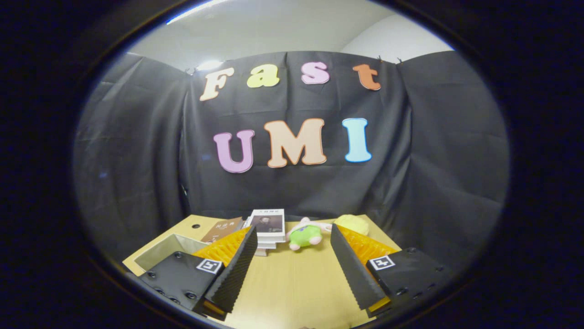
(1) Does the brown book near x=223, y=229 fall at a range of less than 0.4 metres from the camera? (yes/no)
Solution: No
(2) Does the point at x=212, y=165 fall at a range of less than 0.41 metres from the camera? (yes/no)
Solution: No
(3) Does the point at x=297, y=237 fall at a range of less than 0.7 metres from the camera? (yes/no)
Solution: Yes
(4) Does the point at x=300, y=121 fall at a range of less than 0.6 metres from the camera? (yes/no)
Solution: No
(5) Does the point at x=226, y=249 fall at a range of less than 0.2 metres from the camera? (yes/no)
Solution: Yes
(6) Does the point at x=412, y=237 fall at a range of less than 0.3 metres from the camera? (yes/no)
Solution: No
